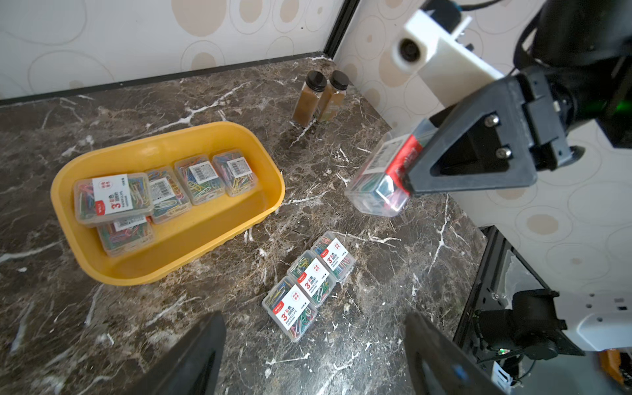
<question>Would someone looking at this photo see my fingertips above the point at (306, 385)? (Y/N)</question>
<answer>Y.</answer>
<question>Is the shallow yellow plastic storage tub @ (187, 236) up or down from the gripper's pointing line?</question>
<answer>For pointing at the shallow yellow plastic storage tub @ (187, 236), the required vertical shift in the gripper's frame is down.</answer>
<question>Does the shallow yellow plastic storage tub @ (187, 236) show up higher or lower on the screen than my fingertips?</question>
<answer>The shallow yellow plastic storage tub @ (187, 236) is higher in the picture.</answer>
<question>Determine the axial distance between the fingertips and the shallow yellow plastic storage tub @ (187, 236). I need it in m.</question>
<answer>The gripper's remaining advance to be level with the shallow yellow plastic storage tub @ (187, 236) is 0.197 metres.</answer>
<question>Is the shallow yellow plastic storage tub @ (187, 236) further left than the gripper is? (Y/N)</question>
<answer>Y</answer>
